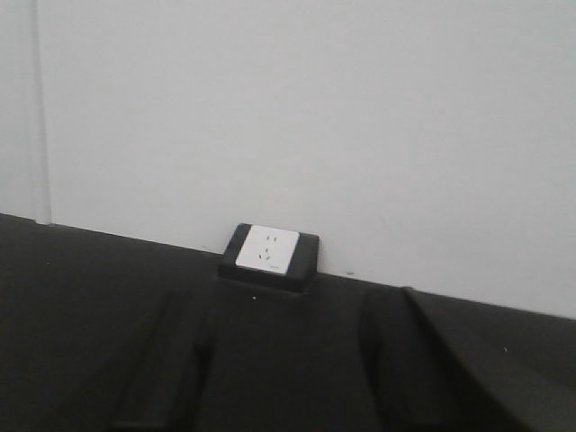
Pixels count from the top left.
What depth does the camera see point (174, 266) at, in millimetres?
746 mm

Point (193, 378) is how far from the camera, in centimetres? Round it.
9 cm

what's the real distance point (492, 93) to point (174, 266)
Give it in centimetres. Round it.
55 cm

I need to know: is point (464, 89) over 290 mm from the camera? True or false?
true

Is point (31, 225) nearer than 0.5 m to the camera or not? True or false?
false

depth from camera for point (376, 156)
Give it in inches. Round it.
27 in

